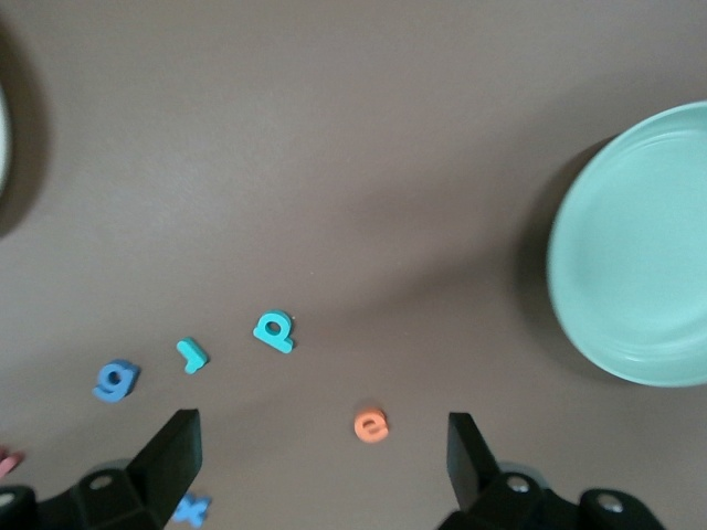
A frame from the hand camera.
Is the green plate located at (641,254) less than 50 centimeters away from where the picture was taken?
Yes

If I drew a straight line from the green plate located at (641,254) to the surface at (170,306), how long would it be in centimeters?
35.1

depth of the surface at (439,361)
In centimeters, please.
33.3

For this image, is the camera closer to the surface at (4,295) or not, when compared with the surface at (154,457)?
No

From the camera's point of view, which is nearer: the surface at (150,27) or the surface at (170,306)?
surface at (150,27)

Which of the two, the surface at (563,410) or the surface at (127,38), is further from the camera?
surface at (563,410)

